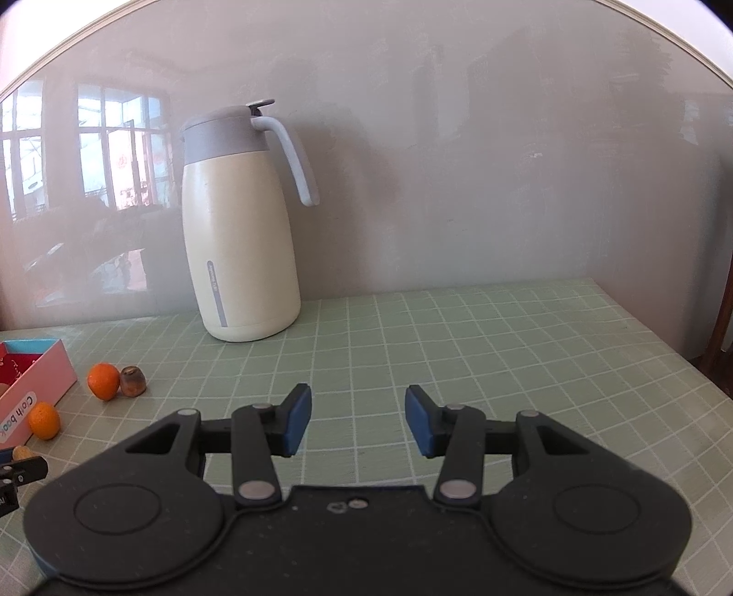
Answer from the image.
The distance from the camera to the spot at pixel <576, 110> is 15.0 in.
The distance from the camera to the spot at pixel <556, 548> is 1.5 in.
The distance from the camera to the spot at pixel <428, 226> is 18.0 in.
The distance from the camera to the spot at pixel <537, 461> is 2.4 in.
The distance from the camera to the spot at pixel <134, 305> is 19.4 in.
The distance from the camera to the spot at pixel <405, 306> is 16.8 in.
